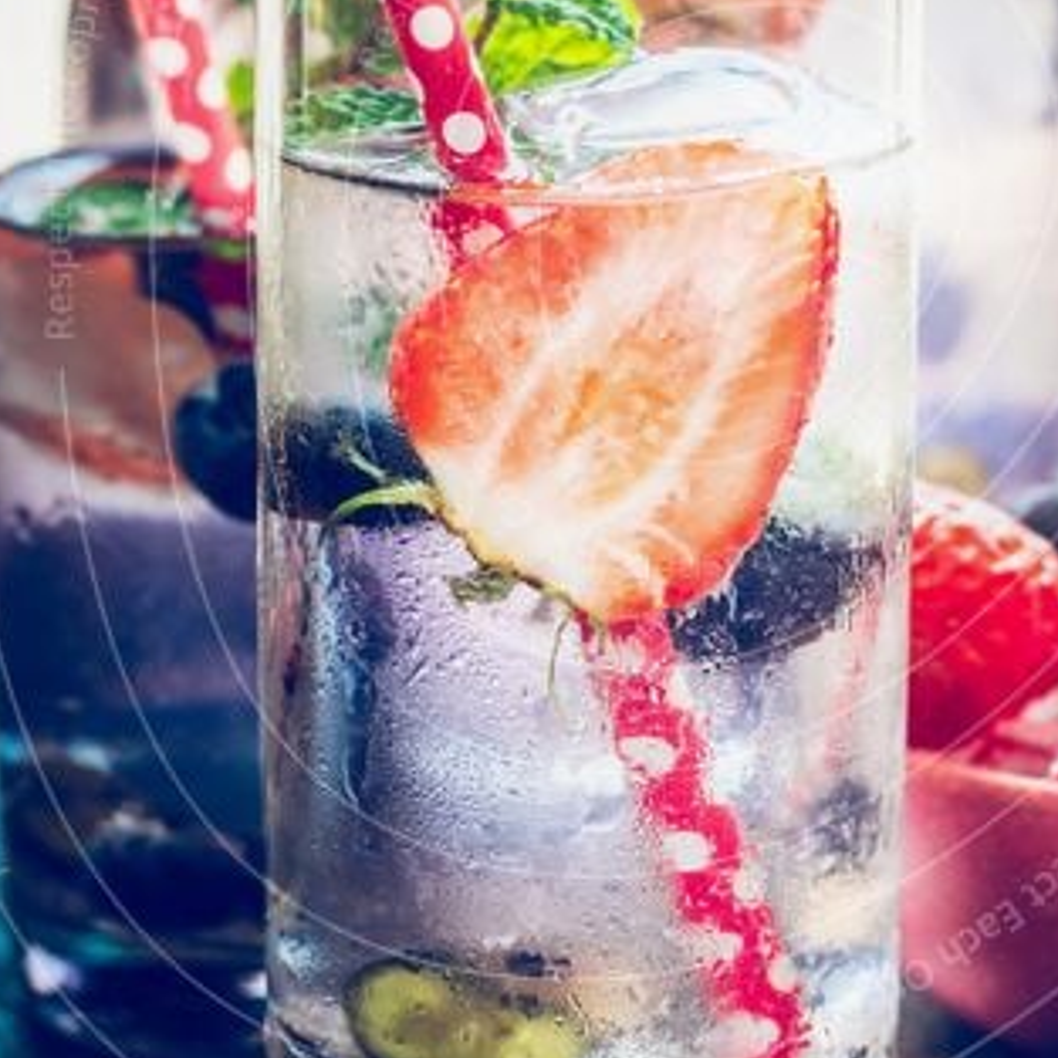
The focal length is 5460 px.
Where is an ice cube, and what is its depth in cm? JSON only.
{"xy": [667, 109], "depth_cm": 48.5}
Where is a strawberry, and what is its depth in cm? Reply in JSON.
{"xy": [627, 373], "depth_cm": 47.0}
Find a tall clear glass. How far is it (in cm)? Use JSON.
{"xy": [586, 542], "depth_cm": 47.3}
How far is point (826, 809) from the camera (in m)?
0.49
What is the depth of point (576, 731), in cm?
47.8
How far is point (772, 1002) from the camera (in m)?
0.49
